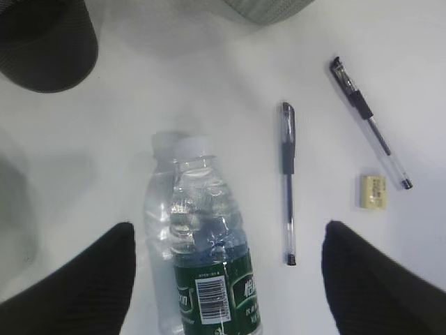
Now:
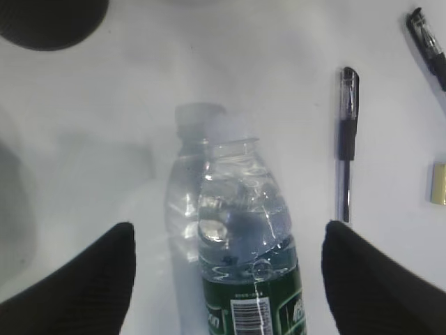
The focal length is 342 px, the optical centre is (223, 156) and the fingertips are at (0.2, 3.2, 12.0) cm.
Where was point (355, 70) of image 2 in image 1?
[290, 104]
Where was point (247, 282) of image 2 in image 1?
[207, 264]
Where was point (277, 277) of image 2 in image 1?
[230, 260]
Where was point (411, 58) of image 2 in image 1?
[335, 95]
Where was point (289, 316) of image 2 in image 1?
[241, 292]
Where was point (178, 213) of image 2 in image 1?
[155, 219]
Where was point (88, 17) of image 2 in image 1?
[83, 67]
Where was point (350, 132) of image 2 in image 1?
[290, 152]
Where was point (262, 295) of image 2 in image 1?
[219, 274]
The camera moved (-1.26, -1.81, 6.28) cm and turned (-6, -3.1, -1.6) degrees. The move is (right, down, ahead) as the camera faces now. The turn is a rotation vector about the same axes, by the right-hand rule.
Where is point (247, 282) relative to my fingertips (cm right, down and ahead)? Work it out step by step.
Match in image 1: (207, 264)
Lens distortion: small
With the camera's turn undone = (207, 264) rotated by (6, 3.1, 1.6) degrees = (223, 225)
Disparity in y = 225 − 282 = -57 px
Pixels from centre = 225 − 156 = 69 px
Depth = (focal length × move down − pixels from centre × move ahead) ÷ disparity = (342 × (-1.81) − 69 × 6.28) ÷ (-57) = (-619.02 − 433.32) ÷ (-57) = -1052.34 ÷ (-57) = 18.5 cm
Right of the camera = (x − centre x) × depth ÷ focal length = (247 − 223) × 18.5 ÷ 342 = 1.3 cm
Down from the camera = (y − centre y) × depth ÷ focal length = (282 − 156) × 18.5 ÷ 342 = 6.8 cm
From the fingertips = (right, down, depth) − fingertips = (1.3, 6.8, 18.5) − (0.2, 3.2, 12.0) = (1.1, 3.6, 6.5) cm
Would the fingertips close on that exact spot? no
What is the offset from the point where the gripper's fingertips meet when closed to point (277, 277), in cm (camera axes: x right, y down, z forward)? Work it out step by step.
Match in image 1: (230, 260)
Lens distortion: small
With the camera's turn undone = (230, 260) rotated by (6, 3.1, 1.6) degrees = (246, 223)
Disparity in y = 223 − 277 = -54 px
Pixels from centre = 223 − 156 = 67 px
Depth = (focal length × move down − pixels from centre × move ahead) ÷ disparity = (342 × (-1.81) − 67 × 6.28) ÷ (-54) = (-619.02 − 420.76) ÷ (-54) = -1039.78 ÷ (-54) = 19.3 cm
Right of the camera = (x − centre x) × depth ÷ focal length = (277 − 223) × 19.3 ÷ 342 = 3.0 cm
Down from the camera = (y − centre y) × depth ÷ focal length = (277 − 156) × 19.3 ÷ 342 = 6.8 cm
From the fingertips = (right, down, depth) − fingertips = (3.0, 6.8, 19.3) − (0.2, 3.2, 12.0) = (2.8, 3.6, 7.3) cm
Would the fingertips close on that exact spot? no
